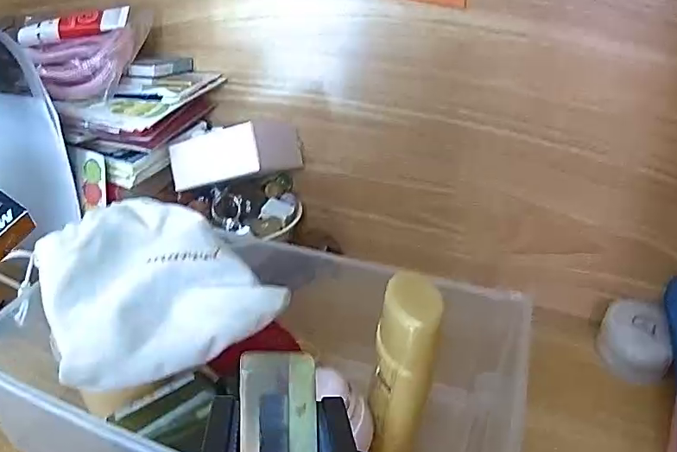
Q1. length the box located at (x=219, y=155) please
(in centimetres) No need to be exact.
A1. 10

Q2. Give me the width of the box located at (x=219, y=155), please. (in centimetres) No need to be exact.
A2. 4

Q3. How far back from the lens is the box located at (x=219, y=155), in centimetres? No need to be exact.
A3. 35

